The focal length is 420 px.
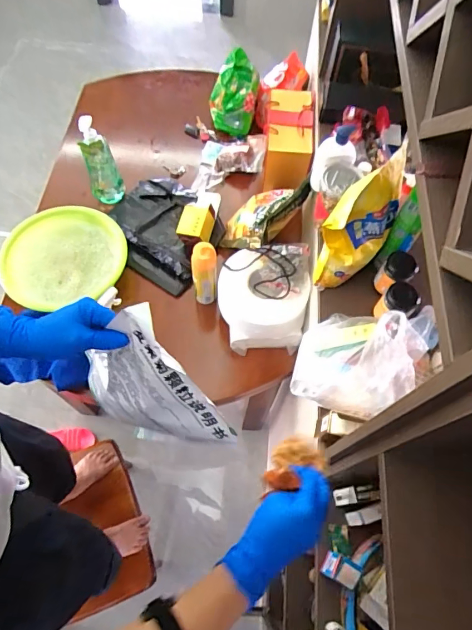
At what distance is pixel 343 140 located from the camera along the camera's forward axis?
3.139 feet

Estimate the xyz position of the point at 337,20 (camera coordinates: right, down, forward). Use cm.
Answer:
(25.2, -72.9, 105.0)

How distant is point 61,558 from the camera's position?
2.037 ft

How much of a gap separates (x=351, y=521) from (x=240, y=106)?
127.5 cm

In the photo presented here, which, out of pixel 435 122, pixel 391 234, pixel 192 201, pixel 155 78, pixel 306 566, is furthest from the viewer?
pixel 155 78

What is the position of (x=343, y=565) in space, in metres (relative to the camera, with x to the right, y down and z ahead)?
(0.187, 0.436, 0.737)

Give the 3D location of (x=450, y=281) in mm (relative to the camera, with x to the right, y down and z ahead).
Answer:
(189, -30, 373)

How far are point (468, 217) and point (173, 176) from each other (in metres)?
1.190

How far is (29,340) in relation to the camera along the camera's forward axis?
1.479 ft

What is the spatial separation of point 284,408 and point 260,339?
641 millimetres

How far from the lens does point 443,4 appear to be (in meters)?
0.427

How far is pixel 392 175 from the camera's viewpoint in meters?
0.792

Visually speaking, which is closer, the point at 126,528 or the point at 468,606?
the point at 468,606

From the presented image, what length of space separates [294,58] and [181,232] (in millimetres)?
732

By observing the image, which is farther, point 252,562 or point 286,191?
point 286,191

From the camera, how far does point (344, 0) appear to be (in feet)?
3.295

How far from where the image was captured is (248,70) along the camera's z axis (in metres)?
1.428

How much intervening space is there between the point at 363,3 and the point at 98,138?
732 millimetres

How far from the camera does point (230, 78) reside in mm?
1411

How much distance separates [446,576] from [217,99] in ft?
4.778

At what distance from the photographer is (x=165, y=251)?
4.068 feet

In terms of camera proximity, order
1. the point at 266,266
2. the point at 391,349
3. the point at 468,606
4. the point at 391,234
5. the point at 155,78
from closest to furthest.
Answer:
the point at 468,606 < the point at 391,349 < the point at 391,234 < the point at 266,266 < the point at 155,78

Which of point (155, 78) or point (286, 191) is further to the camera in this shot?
point (155, 78)
